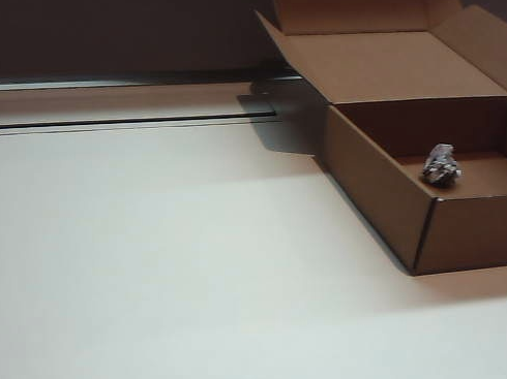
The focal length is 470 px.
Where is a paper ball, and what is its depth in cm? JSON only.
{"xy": [440, 165], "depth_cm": 44.0}
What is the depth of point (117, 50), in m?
0.64
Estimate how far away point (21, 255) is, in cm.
35.2
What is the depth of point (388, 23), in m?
0.61
